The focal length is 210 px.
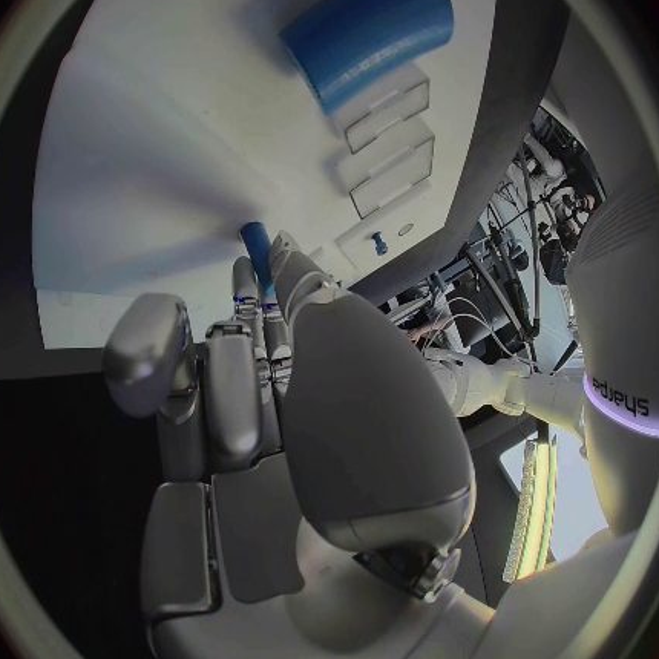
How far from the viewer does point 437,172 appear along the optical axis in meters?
0.171

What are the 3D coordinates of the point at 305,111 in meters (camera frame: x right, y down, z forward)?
(-0.011, -0.089, 0.082)

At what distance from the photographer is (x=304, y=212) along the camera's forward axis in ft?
0.495

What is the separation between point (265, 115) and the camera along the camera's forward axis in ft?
0.246

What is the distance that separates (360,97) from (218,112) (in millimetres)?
73

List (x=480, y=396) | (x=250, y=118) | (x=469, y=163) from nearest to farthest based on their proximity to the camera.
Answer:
(x=250, y=118), (x=469, y=163), (x=480, y=396)

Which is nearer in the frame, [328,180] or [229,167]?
[229,167]

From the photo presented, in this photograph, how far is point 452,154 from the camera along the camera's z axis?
153mm

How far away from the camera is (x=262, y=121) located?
77 mm

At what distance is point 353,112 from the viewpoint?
0.087 m

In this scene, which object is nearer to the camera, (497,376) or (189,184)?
(189,184)

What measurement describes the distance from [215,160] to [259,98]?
34mm

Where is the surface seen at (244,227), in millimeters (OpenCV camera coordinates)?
(-56, -55, 124)

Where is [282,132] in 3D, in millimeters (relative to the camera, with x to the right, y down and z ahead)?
(-23, -82, 87)

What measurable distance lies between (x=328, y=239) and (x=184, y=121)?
15.7 centimetres

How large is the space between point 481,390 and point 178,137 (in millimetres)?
551

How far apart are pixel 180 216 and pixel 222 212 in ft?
0.089

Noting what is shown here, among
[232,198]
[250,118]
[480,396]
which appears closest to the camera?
[250,118]

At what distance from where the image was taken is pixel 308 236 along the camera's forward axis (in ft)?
0.596

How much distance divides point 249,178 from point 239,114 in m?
0.035

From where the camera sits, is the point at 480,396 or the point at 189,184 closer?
the point at 189,184

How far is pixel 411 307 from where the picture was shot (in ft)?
5.270

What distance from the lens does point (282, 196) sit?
12.6cm
